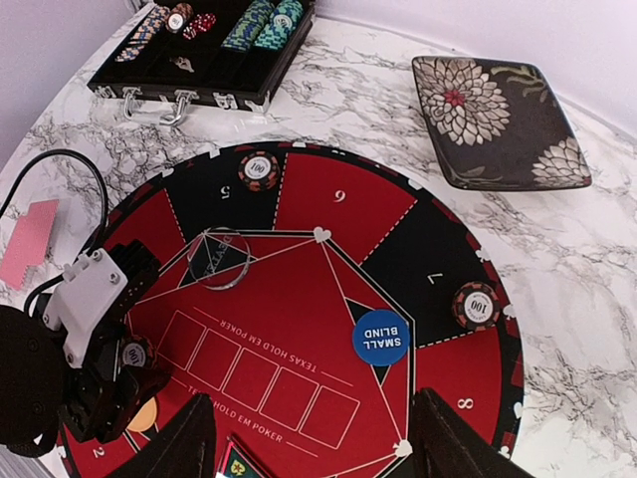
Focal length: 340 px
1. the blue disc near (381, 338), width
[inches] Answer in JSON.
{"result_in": 1.9}
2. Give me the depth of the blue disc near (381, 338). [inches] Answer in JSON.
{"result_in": 10.8}
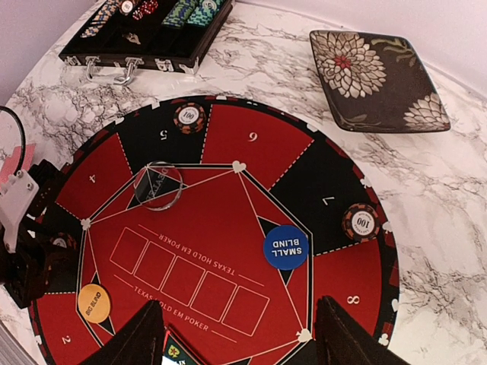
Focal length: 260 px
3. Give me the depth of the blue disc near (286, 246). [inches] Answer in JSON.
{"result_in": 10.5}
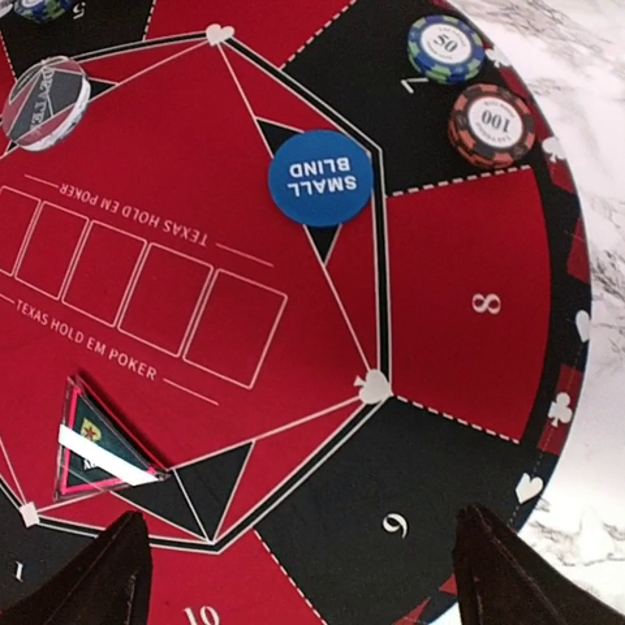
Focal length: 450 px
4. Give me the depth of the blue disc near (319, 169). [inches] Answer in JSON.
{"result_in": 7.9}
